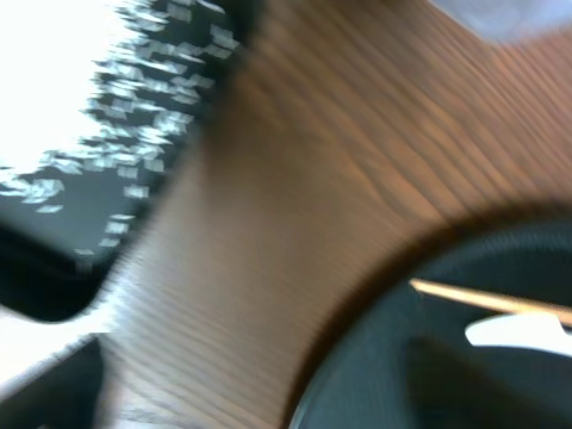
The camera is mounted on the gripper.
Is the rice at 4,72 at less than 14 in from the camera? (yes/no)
Yes.
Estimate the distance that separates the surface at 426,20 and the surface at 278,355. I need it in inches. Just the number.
8.8
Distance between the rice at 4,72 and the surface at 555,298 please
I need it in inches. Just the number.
14.6
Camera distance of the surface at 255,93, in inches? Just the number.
8.5
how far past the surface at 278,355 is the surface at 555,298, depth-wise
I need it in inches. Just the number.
1.7
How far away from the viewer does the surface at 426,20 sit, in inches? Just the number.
9.3
